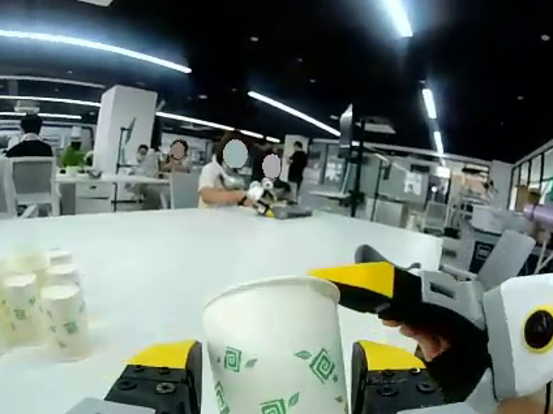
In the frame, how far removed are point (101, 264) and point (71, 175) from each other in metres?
2.76

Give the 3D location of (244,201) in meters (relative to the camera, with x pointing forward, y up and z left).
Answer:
(1.680, 0.036, 0.195)

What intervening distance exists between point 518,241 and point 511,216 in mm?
1358

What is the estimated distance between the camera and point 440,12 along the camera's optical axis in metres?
1.81

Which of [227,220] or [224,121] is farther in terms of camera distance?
[224,121]

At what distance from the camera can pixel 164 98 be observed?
493.9 cm

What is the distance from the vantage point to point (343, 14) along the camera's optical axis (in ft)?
7.68

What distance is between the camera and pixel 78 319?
25.6cm

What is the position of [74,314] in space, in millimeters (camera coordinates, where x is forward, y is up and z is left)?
(252, -128, 248)

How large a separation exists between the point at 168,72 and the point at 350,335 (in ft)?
15.96

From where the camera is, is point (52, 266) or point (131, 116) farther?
point (131, 116)

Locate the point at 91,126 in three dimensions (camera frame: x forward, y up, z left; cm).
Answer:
(456.0, 167.0, 376.7)

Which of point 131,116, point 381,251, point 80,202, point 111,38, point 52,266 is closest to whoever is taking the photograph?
point 52,266

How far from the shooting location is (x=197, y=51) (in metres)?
3.43

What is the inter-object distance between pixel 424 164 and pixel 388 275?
6.09m

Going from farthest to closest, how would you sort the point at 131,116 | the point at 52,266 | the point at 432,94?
the point at 131,116, the point at 432,94, the point at 52,266

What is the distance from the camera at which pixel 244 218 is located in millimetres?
1349

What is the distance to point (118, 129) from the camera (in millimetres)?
4158

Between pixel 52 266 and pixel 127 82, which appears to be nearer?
pixel 52 266

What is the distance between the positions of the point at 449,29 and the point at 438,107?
2231 millimetres

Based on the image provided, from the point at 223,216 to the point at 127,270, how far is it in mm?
778

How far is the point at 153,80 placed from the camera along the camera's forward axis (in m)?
4.33

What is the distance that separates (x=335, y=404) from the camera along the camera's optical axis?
0.09 meters
